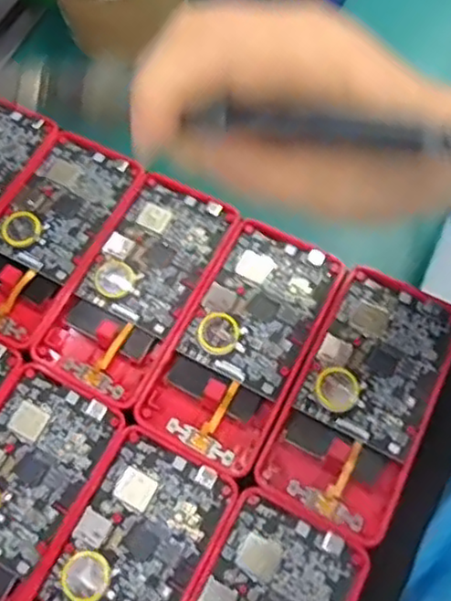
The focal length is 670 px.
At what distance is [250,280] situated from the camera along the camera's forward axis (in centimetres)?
35.4

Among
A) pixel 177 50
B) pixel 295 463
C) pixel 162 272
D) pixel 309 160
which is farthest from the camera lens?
pixel 162 272

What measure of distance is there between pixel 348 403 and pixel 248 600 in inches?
3.79

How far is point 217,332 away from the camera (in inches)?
13.39

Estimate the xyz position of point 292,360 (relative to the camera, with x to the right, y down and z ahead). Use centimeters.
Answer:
(3.3, 2.9, 33.8)

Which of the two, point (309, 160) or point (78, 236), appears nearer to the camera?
point (309, 160)

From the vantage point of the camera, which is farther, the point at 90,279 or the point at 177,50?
the point at 90,279

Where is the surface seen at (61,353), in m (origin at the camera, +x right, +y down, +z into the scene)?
(-0.083, 0.027, 0.342)

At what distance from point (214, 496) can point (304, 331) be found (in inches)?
3.54

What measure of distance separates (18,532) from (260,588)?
4.37 inches

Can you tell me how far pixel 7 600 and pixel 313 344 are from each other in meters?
0.181

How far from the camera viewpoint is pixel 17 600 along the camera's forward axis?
1.010ft

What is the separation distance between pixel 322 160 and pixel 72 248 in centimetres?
19.0

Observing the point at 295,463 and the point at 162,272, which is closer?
the point at 295,463

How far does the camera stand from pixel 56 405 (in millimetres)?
334

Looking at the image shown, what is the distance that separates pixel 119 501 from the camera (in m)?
0.319

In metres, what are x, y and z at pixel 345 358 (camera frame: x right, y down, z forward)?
(0.059, 0.028, 0.337)

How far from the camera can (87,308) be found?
351 millimetres

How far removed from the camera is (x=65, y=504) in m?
0.319

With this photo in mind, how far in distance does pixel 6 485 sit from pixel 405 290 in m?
0.217

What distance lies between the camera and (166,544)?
0.313 metres

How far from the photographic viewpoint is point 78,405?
334mm

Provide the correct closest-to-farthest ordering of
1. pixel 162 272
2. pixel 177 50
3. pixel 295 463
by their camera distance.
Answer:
pixel 177 50, pixel 295 463, pixel 162 272
